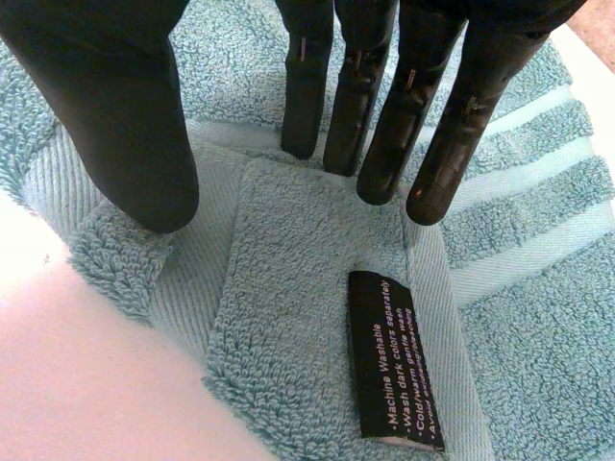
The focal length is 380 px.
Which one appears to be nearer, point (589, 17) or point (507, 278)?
point (507, 278)

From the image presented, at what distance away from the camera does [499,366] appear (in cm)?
15.3

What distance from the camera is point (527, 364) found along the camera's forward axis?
0.513ft

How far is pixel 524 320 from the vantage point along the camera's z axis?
0.546 ft

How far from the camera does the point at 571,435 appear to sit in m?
0.146

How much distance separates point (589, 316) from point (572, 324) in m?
0.012

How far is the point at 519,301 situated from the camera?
0.559 ft

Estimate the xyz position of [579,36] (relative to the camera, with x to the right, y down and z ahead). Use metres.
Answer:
(0.370, -0.257, 0.503)

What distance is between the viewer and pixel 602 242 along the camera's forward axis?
19.7 cm

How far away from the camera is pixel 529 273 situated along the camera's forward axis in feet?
0.588

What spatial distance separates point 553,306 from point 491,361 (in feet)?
0.152

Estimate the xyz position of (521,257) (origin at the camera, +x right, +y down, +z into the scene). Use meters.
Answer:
(0.105, 0.015, 0.182)

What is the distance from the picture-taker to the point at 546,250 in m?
0.188

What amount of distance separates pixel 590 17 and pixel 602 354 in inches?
20.61

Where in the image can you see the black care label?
(400,355)

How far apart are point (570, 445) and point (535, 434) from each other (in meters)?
0.015
